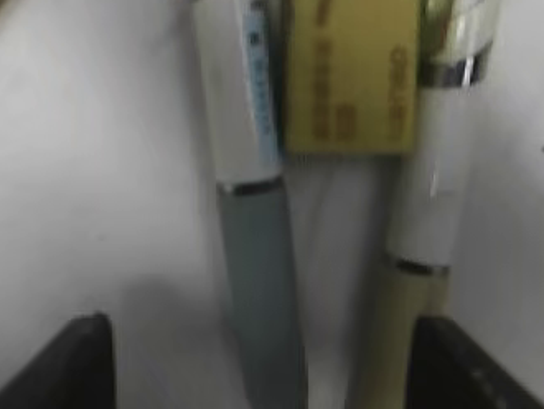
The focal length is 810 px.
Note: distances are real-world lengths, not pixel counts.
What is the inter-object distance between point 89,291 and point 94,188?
0.73 inches

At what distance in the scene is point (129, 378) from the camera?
0.150 metres

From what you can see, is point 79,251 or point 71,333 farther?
point 79,251

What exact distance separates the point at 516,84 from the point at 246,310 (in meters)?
0.064

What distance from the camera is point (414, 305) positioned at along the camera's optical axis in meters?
0.148

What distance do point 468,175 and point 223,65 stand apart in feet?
0.167

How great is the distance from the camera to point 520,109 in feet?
0.491

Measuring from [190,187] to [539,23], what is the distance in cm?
6.9

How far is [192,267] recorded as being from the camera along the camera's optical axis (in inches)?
5.79

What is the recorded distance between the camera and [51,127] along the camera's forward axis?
13.8cm

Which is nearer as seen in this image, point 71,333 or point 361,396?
point 71,333

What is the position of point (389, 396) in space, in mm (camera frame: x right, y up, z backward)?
(21, -35, -150)

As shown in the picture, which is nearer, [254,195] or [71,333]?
[71,333]

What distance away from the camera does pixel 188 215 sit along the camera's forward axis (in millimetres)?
145

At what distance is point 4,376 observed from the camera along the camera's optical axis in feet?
0.480

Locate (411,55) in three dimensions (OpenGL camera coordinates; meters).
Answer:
(0.024, 0.025, -0.137)

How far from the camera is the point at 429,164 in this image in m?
0.145

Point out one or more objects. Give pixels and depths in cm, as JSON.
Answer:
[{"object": "blue-grey pen", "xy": [243, 157], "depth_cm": 13.6}, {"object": "white pen", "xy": [436, 190], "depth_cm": 14.5}, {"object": "tan eraser", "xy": [350, 47], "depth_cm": 13.5}]
